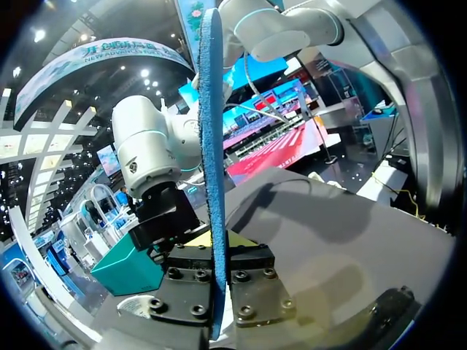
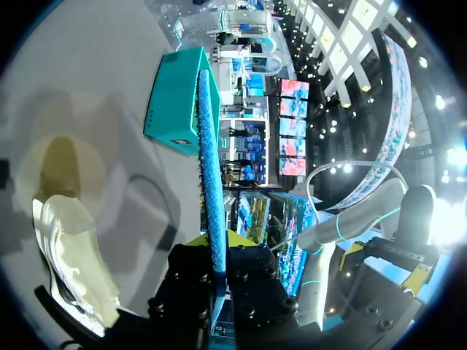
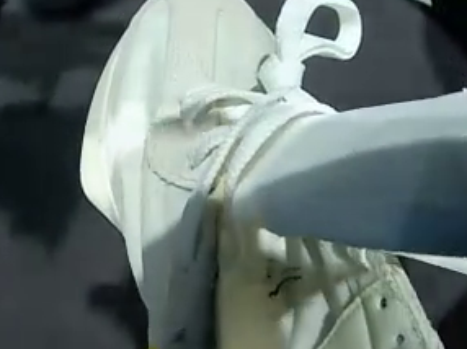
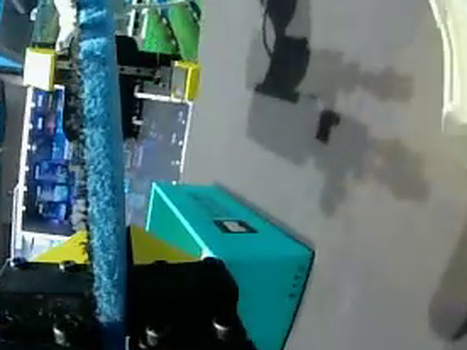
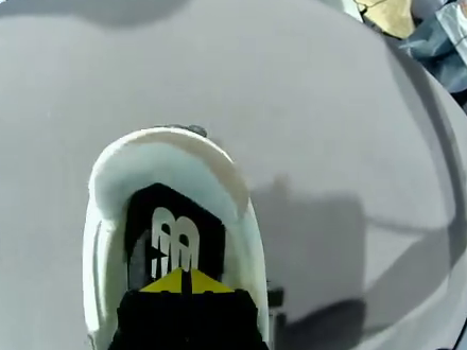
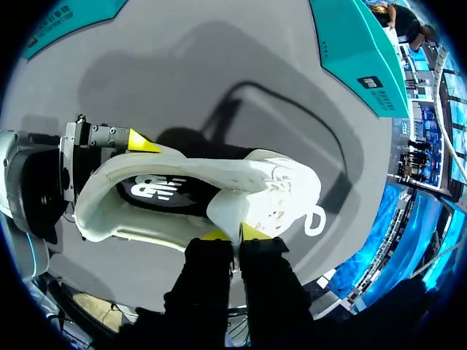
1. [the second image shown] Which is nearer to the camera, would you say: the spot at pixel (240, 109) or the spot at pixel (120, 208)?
spot at pixel (120, 208)
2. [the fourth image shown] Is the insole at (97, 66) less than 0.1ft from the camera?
no
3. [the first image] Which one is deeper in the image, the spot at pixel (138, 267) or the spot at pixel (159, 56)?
spot at pixel (159, 56)
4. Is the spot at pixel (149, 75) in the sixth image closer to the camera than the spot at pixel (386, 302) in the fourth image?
yes
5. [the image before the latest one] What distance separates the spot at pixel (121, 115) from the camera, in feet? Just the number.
0.5
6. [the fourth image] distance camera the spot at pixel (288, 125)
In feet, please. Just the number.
1.8
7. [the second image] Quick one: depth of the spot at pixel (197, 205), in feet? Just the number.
2.9
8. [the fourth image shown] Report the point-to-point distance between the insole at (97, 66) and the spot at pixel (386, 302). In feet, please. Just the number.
1.2
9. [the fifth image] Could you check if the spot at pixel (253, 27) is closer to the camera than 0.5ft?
no
